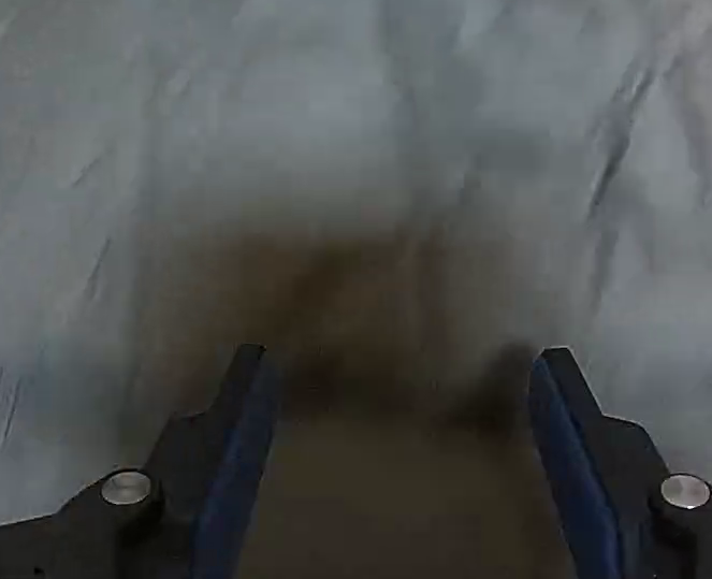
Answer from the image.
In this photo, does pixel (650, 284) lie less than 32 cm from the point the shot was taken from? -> yes
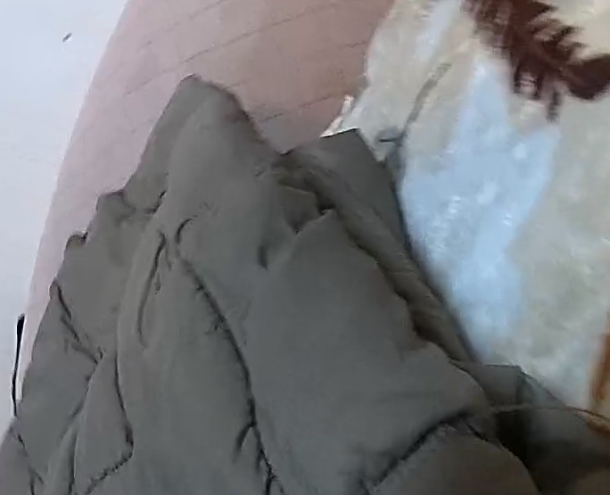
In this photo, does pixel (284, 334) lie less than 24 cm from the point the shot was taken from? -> yes
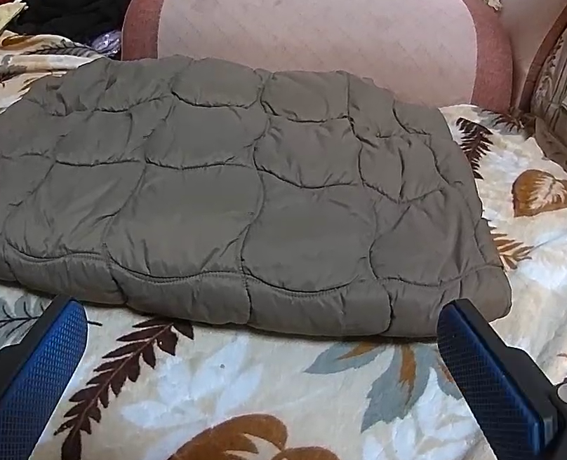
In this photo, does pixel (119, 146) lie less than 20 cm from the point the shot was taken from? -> no
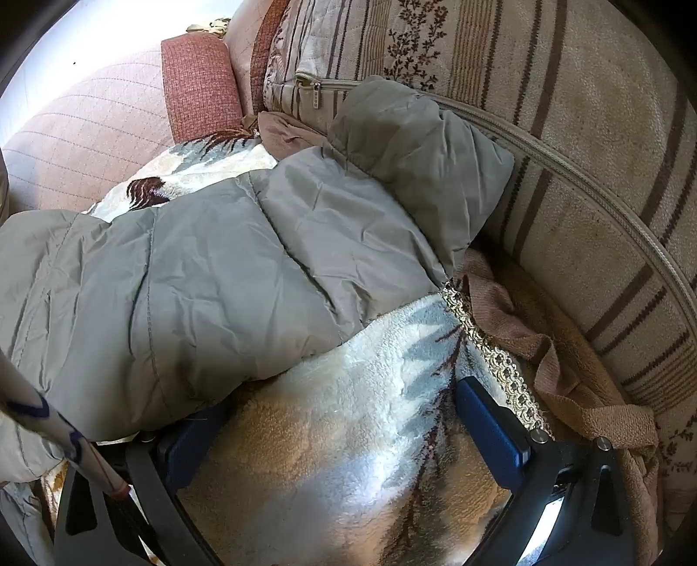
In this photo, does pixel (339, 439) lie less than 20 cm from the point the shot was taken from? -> yes
